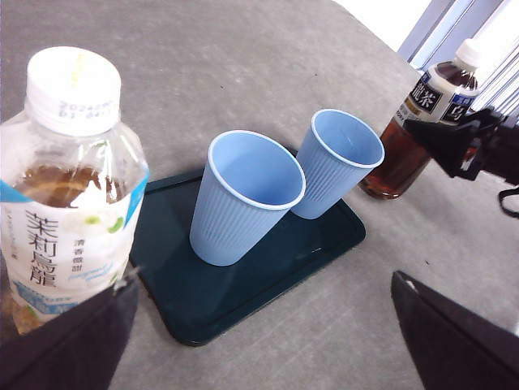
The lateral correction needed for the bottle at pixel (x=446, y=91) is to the right.
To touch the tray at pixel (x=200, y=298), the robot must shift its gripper 6 centimeters left, 12 centimeters down and 16 centimeters forward.
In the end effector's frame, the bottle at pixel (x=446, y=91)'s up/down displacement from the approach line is 4 centimeters up.
